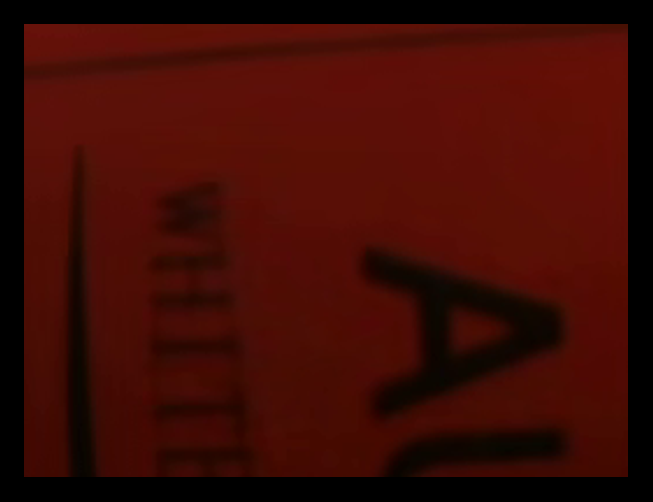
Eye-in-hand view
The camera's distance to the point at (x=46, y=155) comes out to 8cm.
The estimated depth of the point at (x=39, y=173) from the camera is 8cm.
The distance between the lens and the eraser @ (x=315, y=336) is 8cm.
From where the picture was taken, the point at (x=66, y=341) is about 8cm away.
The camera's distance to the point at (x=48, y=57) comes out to 8cm.
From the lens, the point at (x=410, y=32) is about 8cm away.
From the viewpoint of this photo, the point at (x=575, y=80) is 8cm away.
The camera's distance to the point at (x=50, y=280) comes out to 8cm.
